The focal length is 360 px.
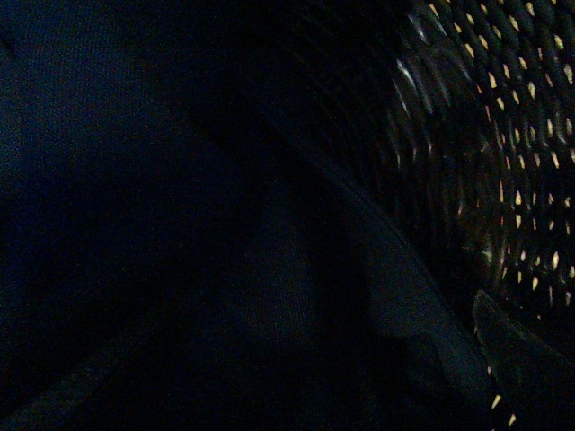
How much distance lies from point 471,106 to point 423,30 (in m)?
0.038

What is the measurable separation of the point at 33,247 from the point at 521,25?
6.56 inches

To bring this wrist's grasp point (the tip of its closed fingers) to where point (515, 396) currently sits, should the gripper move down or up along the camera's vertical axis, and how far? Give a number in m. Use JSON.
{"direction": "down", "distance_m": 0.018}

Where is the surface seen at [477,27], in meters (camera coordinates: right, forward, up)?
(0.075, 0.139, 0.076)

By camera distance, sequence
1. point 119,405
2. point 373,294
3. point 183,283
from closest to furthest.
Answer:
1. point 119,405
2. point 183,283
3. point 373,294

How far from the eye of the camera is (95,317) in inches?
3.31

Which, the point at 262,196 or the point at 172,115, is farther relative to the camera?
the point at 262,196

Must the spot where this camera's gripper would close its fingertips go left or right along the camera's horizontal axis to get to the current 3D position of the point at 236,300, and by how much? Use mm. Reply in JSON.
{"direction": "left", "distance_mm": 23}

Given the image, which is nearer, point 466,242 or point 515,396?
point 515,396

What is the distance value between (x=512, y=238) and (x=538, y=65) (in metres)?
0.069

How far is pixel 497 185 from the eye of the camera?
0.154 metres

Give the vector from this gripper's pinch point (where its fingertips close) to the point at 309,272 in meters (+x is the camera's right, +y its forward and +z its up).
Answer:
(-0.001, 0.006, 0.007)

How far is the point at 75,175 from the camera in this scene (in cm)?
8.0

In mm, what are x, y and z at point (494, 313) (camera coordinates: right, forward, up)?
(52, 90, -24)

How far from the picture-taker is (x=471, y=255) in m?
0.163

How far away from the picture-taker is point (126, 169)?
83 millimetres

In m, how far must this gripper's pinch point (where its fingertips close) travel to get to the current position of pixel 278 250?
0.018

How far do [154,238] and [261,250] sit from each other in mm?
31

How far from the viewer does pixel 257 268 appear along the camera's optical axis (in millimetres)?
105

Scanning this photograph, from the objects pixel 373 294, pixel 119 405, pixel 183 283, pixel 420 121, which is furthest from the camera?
pixel 420 121

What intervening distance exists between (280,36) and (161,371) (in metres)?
0.149

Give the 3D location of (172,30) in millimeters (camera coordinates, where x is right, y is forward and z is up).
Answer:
(-28, 87, 46)

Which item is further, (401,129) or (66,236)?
(401,129)

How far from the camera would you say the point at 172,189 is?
0.292 feet

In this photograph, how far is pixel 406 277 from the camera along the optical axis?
115 mm

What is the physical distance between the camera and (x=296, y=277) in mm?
106

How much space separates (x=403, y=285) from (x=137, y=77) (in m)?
0.097
